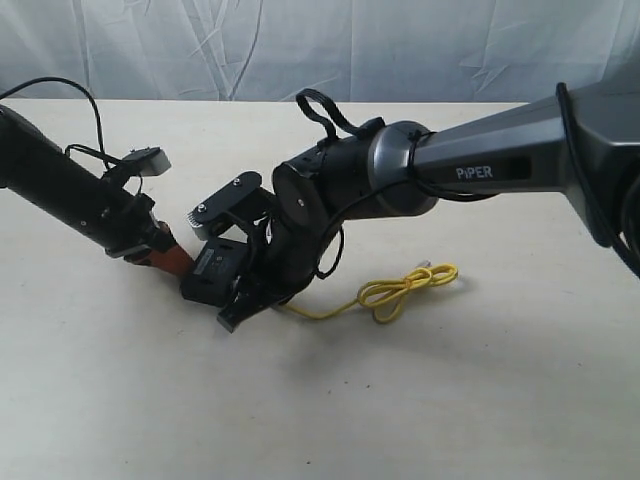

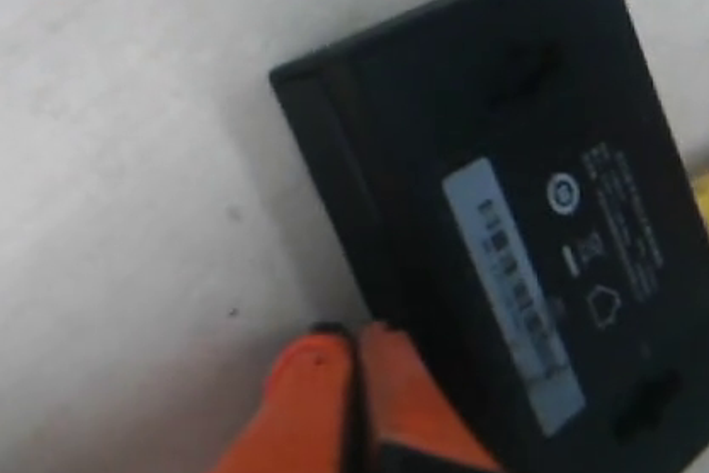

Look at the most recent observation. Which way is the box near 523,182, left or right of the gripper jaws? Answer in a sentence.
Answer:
That's right.
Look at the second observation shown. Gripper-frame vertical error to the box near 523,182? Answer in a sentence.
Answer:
Move 1.1 in up.
